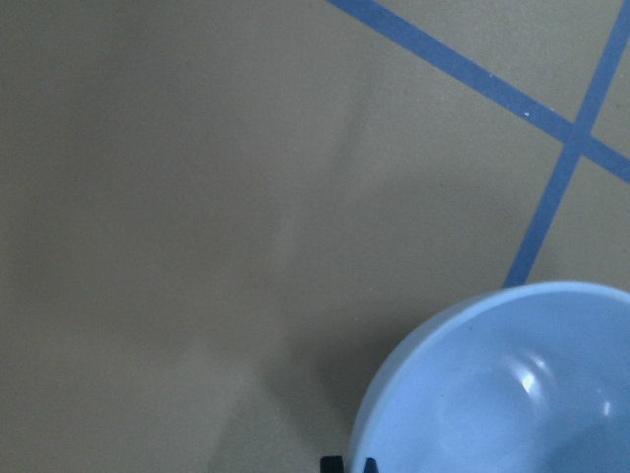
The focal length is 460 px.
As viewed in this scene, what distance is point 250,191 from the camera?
0.178 meters

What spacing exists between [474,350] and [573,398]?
0.156 feet

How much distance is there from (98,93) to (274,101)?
0.063 meters

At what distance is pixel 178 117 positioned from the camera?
170mm

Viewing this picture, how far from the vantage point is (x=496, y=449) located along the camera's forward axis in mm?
193

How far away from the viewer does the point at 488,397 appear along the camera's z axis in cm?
19.2

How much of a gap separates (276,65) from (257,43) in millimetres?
10

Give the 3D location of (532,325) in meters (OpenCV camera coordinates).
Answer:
(0.088, 0.035, 0.185)

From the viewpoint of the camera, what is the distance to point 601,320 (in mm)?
176

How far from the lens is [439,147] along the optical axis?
0.193 metres

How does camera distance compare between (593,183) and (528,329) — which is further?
(593,183)

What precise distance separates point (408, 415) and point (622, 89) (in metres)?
0.176

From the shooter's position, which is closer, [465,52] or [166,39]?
[166,39]

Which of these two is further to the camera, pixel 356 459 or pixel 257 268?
pixel 257 268

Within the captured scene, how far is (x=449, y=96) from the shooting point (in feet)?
0.629

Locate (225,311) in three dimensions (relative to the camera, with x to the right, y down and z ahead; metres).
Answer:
(-0.035, 0.029, 0.180)

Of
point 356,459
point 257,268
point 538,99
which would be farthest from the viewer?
point 538,99

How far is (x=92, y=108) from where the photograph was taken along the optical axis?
164mm

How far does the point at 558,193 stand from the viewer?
0.207 meters

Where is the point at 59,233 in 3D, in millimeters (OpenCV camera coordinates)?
(-92, -2, 165)

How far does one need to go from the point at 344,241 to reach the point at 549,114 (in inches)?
4.29

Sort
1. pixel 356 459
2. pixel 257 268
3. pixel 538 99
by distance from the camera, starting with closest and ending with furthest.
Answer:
1. pixel 356 459
2. pixel 257 268
3. pixel 538 99

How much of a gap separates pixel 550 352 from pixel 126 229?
17.6 cm
